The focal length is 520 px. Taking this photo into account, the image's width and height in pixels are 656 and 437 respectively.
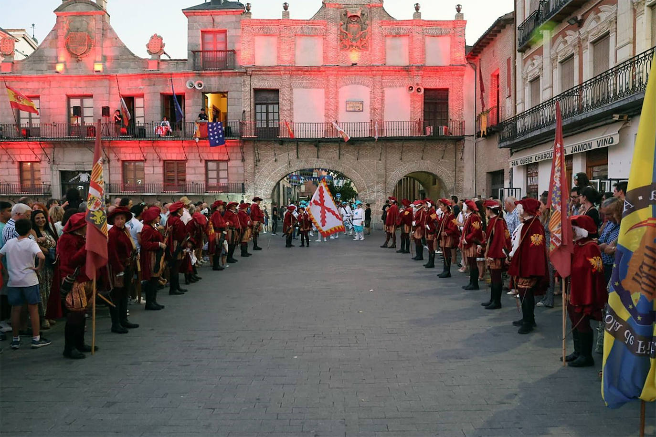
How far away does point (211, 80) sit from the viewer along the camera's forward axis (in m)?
31.7

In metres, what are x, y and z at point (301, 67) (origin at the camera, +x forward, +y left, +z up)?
(31.27, 1.62, 9.02)

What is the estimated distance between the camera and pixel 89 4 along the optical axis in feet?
104

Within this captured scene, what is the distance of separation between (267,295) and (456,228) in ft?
16.8

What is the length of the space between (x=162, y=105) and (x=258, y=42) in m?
7.03

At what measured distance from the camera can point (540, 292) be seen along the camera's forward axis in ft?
24.7

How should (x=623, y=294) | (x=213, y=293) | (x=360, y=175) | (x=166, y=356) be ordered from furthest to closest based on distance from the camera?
1. (x=360, y=175)
2. (x=213, y=293)
3. (x=166, y=356)
4. (x=623, y=294)

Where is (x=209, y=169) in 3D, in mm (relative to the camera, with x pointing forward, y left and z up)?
(32031, 7281, 3003)

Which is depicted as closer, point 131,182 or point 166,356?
point 166,356

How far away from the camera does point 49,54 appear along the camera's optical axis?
3195 cm

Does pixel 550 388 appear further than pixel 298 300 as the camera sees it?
No

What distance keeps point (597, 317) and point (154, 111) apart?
3032 centimetres

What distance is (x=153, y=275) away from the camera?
9.37 m

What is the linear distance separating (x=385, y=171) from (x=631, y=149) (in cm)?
1885

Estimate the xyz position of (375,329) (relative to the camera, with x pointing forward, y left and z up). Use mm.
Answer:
(7840, -714, -1667)

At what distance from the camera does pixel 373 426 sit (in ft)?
14.9

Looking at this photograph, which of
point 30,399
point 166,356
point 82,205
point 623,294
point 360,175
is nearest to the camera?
point 623,294

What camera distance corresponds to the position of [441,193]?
34.1 meters

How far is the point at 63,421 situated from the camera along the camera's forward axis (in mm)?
4680

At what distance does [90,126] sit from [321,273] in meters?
23.8

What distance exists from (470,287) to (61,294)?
26.1ft

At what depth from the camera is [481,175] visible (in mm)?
29203
